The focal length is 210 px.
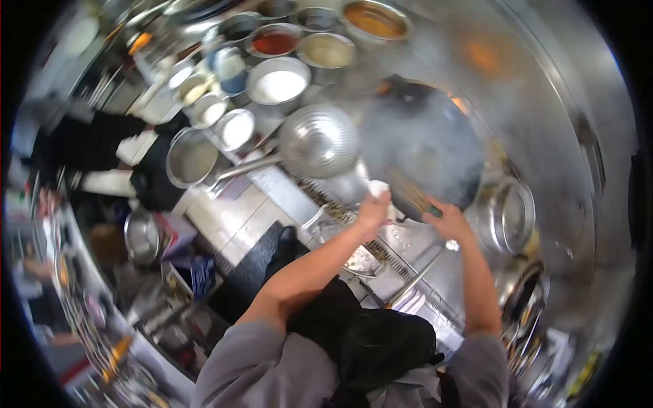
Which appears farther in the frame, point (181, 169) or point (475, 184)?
point (181, 169)

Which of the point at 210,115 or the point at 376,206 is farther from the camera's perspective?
the point at 210,115

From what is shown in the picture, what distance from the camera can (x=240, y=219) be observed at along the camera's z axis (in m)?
1.38

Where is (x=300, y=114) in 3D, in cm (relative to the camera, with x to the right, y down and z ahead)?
(-8.2, -28.1, 62.5)

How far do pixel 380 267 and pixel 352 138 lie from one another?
42.0 centimetres

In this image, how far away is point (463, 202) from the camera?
22.55 inches

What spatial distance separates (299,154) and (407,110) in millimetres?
373

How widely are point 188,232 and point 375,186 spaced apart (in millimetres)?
1372

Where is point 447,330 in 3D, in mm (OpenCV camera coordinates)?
(537, 567, 686)

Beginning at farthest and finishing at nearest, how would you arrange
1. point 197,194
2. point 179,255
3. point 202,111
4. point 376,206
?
1. point 197,194
2. point 179,255
3. point 202,111
4. point 376,206

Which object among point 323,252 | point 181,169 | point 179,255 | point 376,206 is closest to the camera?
point 323,252

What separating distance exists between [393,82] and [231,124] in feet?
1.73

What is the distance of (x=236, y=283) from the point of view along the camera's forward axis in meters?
1.32

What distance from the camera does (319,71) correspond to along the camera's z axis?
0.63 m

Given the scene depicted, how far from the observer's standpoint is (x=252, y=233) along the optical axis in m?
1.38

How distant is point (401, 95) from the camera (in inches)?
23.23

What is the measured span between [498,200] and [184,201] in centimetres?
187.8

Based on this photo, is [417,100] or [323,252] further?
[417,100]

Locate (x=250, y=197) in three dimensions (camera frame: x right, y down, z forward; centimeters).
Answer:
(-53.4, -3.2, 142.7)

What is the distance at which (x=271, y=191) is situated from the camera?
617 mm

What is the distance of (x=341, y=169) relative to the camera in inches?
25.04

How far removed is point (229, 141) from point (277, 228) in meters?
0.93

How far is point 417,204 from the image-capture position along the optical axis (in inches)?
21.55
